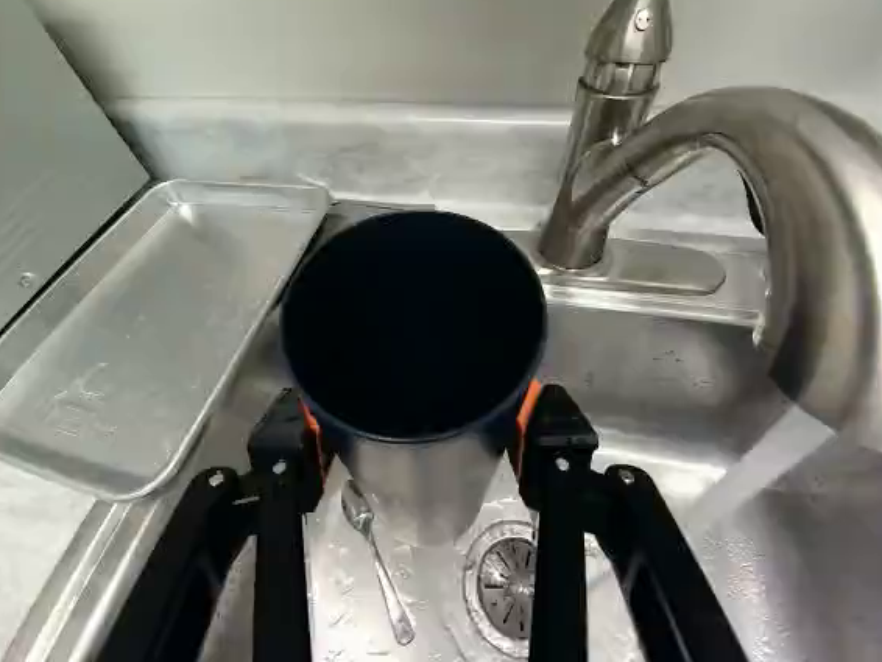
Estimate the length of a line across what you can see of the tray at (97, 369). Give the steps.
Real size: about 32.3 cm
Edges: (38, 472), (204, 184)
Size in pixels = sqrt((204 - 38)^2 + (472 - 184)^2) = 332 px
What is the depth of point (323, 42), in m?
0.346
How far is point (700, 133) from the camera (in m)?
0.145
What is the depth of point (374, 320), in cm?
15.3
